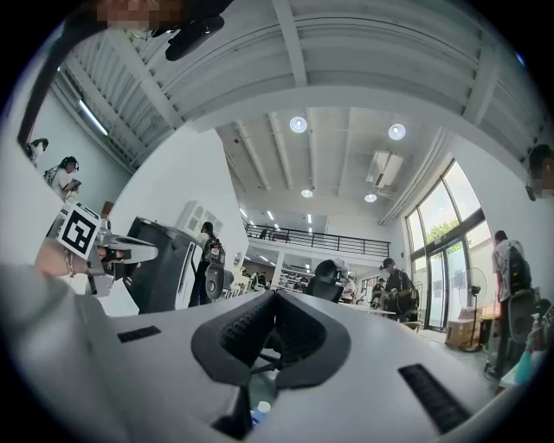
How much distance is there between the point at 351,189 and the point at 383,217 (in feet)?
7.173

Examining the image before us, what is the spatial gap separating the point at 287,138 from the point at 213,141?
11.724ft

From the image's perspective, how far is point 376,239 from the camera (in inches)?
217.83

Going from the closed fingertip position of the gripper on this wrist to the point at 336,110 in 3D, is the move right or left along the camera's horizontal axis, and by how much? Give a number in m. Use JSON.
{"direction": "right", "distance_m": 2.056}

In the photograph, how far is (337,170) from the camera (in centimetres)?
562.9

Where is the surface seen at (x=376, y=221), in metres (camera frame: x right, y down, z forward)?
(5.245, -0.227, 5.876)

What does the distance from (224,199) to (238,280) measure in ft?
8.960

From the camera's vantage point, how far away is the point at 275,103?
101.1 cm

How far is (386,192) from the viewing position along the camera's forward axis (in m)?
4.838

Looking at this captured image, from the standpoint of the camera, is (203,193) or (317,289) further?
(203,193)

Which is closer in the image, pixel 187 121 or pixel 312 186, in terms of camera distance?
pixel 187 121

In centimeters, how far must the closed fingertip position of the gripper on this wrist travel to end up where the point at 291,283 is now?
654.8

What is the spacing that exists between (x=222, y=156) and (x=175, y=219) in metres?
2.025

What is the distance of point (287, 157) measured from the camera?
232.59 inches

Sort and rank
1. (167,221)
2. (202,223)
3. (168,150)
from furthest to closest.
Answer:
(202,223) > (167,221) > (168,150)

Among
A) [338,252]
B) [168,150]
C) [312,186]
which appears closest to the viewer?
[168,150]

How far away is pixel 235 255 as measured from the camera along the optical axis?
432.1cm

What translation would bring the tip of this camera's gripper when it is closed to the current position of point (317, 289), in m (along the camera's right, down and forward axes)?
(0.291, 0.395, 0.735)

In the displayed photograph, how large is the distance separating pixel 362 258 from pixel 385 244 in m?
1.476

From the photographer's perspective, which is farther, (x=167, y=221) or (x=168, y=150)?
(x=167, y=221)

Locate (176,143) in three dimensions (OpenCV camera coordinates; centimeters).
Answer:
(-122.3, -100.3, 120.6)

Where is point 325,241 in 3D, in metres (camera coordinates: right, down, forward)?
(2.382, 0.813, 6.202)

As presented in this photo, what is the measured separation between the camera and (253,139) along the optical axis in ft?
17.435

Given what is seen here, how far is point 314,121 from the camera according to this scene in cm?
401.7

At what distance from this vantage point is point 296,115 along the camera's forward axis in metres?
4.054

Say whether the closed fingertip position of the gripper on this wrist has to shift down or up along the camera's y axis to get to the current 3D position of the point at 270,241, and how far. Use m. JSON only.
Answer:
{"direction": "down", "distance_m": 0.802}

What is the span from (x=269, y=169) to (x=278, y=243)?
13.186 feet
